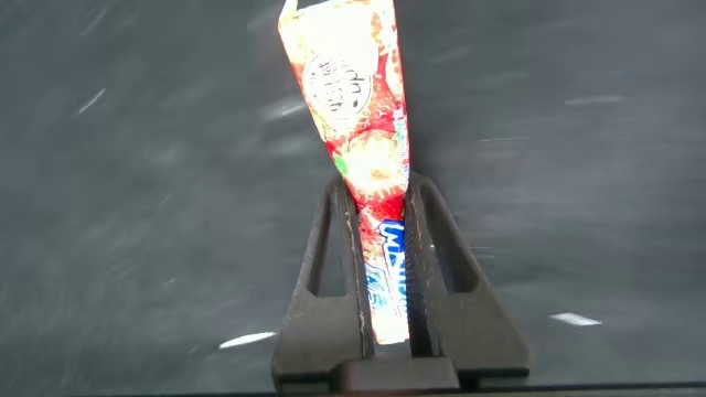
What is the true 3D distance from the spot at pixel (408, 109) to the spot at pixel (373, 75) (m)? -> 0.082 metres
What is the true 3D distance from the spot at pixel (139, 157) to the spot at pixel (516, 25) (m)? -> 0.176 metres
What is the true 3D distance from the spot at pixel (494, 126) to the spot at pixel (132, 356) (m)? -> 0.214 metres
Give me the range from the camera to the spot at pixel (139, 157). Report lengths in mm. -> 146 millimetres
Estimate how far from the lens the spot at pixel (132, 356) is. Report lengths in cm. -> 17.6 centimetres
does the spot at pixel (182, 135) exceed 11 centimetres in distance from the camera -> Yep
